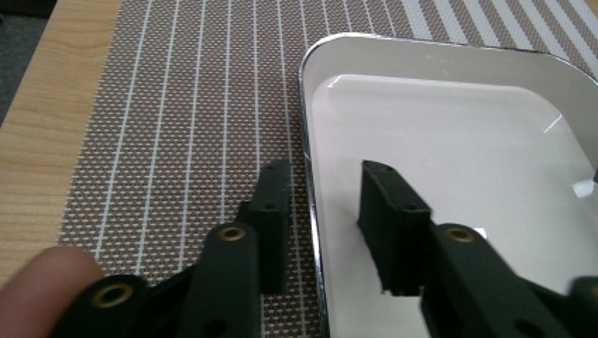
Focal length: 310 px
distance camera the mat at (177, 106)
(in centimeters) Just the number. 12.3
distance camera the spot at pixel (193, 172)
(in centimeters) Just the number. 11.2
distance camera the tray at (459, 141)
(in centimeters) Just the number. 13.3
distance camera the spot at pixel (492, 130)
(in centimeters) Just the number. 14.1
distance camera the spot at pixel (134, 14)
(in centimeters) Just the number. 14.2
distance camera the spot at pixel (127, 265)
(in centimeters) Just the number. 9.5
